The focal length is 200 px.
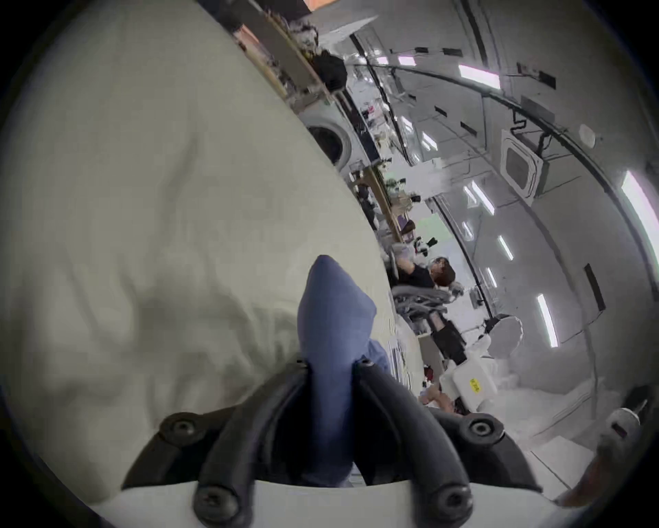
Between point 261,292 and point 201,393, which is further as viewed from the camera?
point 261,292

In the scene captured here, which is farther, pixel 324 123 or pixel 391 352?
pixel 324 123

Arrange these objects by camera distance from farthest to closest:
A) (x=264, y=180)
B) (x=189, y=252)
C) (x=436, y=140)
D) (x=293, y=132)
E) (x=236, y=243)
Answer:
(x=436, y=140) > (x=293, y=132) > (x=264, y=180) > (x=236, y=243) > (x=189, y=252)

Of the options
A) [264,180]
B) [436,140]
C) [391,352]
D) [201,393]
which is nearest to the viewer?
[201,393]

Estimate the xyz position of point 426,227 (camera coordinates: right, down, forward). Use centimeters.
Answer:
(273.5, -105.9, 507.2)

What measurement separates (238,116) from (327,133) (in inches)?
40.43

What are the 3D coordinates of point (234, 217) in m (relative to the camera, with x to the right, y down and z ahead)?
(-0.114, -0.057, 0.212)

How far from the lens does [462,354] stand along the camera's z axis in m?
0.29

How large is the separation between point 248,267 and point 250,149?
216 millimetres

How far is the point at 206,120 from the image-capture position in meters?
0.19

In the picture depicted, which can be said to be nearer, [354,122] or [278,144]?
[278,144]

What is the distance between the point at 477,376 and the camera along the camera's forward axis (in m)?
0.25

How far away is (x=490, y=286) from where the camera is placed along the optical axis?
5786 millimetres

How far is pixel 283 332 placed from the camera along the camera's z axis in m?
0.23

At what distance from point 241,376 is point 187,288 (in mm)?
94

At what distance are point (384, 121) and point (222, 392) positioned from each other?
5.416ft

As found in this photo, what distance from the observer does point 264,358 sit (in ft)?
0.62

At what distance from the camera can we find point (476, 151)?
4304 mm

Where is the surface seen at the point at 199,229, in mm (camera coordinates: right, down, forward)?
(-126, -34, 160)

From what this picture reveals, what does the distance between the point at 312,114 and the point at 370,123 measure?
0.47 meters

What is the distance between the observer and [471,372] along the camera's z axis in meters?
0.26

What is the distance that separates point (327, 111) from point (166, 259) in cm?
123.8

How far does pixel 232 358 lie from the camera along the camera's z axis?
0.15m
